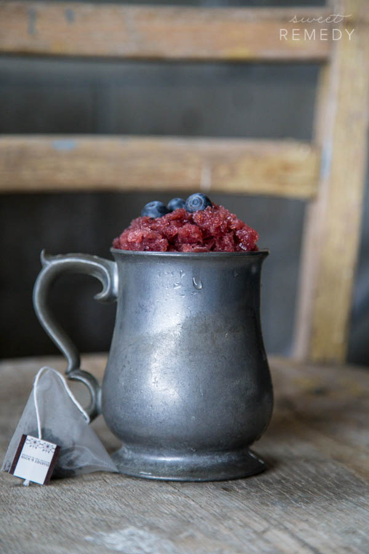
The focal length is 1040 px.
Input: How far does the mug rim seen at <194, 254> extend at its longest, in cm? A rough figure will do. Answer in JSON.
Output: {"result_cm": 8}
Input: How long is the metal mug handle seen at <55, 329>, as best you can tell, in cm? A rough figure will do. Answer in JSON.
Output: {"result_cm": 9}
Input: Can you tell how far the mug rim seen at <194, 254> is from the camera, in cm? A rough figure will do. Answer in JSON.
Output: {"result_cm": 53}
